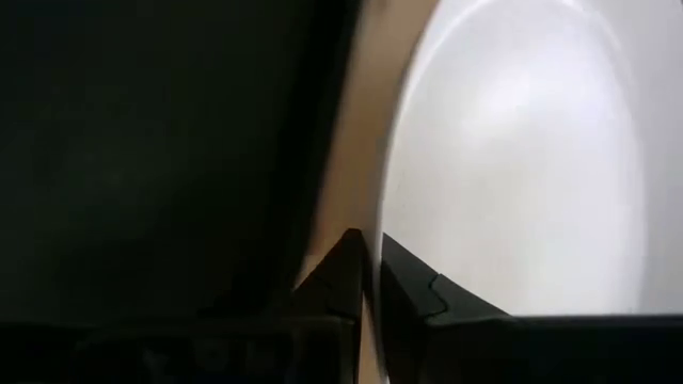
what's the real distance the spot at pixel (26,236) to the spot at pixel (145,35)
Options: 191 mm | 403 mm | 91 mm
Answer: 91 mm
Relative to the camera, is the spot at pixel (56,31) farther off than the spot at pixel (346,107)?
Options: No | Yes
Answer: No
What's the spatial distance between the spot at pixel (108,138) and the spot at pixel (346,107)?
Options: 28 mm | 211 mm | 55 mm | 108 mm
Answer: 108 mm
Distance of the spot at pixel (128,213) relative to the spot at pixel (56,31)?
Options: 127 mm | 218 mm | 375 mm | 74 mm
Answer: 74 mm
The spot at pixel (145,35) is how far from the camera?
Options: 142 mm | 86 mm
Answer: 142 mm
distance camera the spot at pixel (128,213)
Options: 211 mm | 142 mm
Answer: 142 mm
